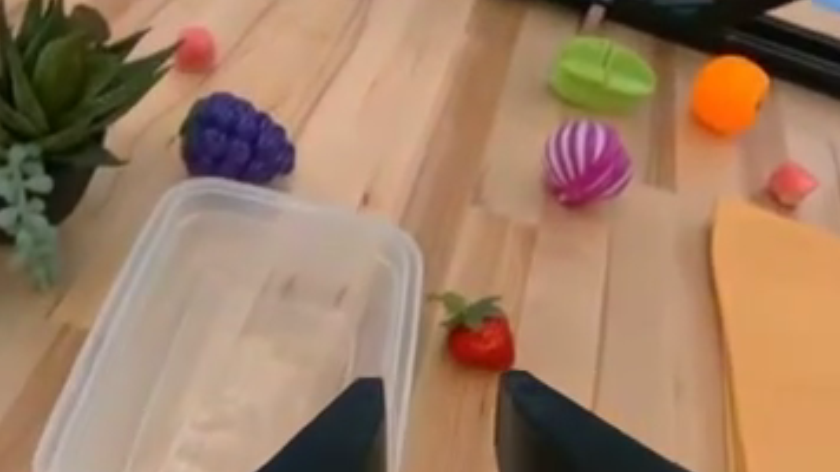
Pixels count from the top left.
- Would a person facing the camera see the tupperware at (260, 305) to the right of the strawberry at (482, 345)?
- Yes.
- If each half of the frame held a separate inventory, which half's inventory, right or left, would contain the tupperware?
- Left.
- With y measured upward from the image's bottom edge, which of the pink ball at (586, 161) or the strawberry at (482, 345) comes first when sorting by y ascending?
- The strawberry.
